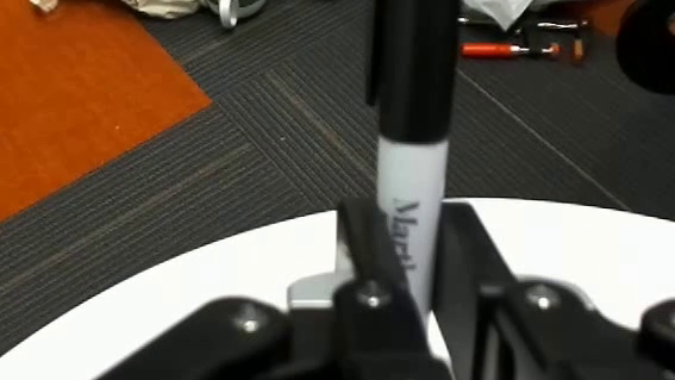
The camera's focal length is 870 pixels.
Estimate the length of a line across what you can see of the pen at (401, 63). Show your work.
True size ≈ 1.7 cm
Endpoints: (369, 62), (454, 66)
Size in the image = sqrt((454 - 369)^2 + (66 - 62)^2) = 85 px
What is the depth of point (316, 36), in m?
1.456
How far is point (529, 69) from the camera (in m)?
1.369
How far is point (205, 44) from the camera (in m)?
1.464
